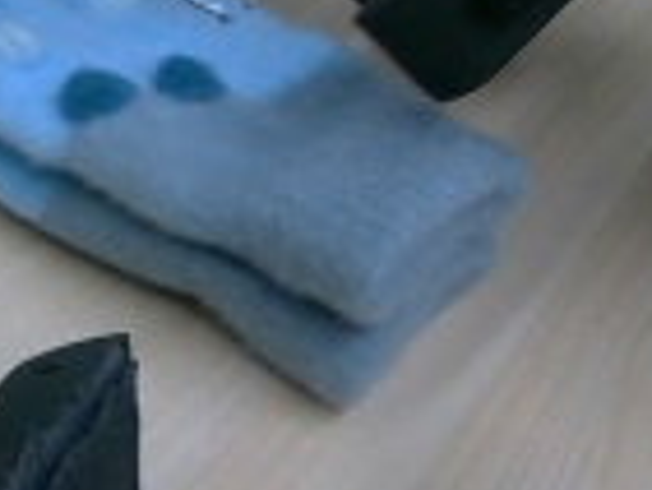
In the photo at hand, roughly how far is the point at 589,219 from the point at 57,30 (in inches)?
4.83

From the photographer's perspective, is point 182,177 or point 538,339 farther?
point 538,339

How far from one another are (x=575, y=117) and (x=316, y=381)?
0.123 metres

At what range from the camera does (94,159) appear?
0.576ft

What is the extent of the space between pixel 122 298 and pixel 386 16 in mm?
67

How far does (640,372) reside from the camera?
0.668ft

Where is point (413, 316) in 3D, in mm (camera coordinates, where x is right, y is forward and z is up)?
(16, 184, -13)

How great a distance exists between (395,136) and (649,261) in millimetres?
77

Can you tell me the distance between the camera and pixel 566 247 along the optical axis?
224 millimetres

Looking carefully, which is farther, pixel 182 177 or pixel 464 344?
pixel 464 344

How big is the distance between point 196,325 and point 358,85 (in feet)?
0.193

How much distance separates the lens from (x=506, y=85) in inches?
10.24

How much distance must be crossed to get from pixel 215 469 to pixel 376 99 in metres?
0.080

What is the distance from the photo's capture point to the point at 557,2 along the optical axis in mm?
168

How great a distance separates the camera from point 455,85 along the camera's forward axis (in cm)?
17.2

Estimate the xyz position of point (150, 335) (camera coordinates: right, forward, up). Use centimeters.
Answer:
(-3.1, 17.8, -1.6)

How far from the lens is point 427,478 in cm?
17.2

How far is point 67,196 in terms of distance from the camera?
18.1cm

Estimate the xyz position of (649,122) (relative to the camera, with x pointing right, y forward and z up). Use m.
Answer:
(0.086, 0.267, 0.032)

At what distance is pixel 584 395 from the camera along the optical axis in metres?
0.195
